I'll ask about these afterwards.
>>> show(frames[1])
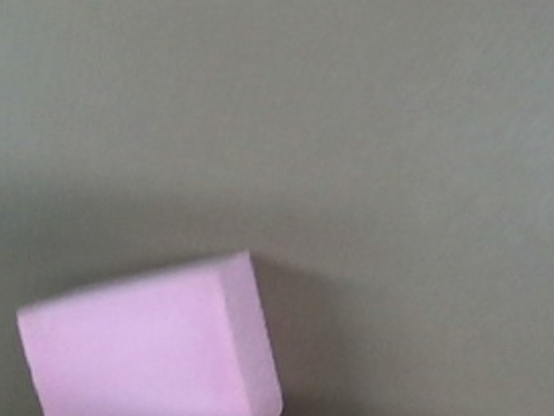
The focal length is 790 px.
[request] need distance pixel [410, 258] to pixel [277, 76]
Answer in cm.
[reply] approx. 8.1 cm
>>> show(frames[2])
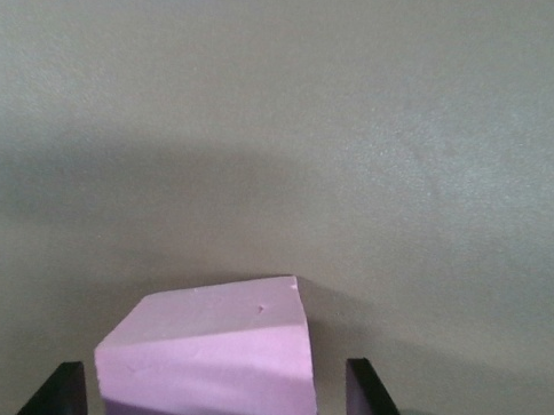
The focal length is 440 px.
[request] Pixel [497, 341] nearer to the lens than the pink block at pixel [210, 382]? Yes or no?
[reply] no
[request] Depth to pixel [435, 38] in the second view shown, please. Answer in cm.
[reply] approx. 17.3 cm
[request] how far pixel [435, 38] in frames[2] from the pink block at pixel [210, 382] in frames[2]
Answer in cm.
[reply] approx. 14.8 cm
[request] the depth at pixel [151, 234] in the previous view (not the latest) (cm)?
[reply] approx. 29.5 cm
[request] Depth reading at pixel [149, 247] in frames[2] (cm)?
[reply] approx. 18.0 cm
